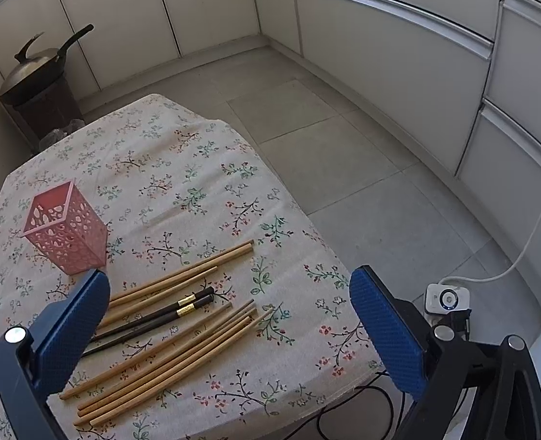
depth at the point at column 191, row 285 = 32.7 cm
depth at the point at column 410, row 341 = 7.3 cm
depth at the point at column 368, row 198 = 70.0 cm
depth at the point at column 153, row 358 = 27.6 cm
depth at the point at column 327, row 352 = 26.6 cm
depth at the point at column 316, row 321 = 28.8 cm
